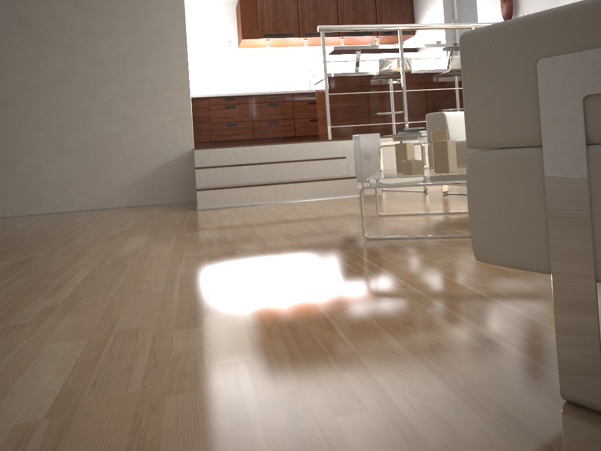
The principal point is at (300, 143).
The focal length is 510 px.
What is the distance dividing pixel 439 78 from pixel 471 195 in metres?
5.41

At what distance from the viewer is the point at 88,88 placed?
4262 millimetres

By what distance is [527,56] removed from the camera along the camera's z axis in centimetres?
77

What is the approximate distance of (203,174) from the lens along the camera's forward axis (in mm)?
3943

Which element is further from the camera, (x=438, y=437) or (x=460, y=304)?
(x=460, y=304)

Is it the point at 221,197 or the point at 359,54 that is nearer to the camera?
the point at 221,197

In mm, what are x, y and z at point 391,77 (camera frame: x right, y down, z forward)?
(1042, -746, 5866)

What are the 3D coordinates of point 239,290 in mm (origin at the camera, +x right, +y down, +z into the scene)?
(-175, 423, 1479)

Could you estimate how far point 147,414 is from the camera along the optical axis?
2.62ft

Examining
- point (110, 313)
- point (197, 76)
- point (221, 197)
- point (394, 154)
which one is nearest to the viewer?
point (110, 313)

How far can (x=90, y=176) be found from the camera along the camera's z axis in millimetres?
4251

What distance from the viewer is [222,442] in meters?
0.71

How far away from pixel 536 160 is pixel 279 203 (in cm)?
309

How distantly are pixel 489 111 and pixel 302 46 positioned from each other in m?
7.66

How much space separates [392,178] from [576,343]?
1377 millimetres

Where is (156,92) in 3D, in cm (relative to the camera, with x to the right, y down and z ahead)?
(-123, -43, 437)

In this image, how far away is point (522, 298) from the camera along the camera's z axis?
1236 mm

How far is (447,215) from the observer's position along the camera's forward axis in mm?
2654

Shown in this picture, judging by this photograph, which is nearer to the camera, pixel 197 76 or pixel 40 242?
pixel 40 242

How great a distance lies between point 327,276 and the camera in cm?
156

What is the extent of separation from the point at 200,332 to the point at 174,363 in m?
0.16

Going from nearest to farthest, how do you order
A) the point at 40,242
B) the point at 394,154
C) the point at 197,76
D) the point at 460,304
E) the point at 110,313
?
the point at 460,304 < the point at 110,313 < the point at 40,242 < the point at 394,154 < the point at 197,76

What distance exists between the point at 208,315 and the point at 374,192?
2.99m
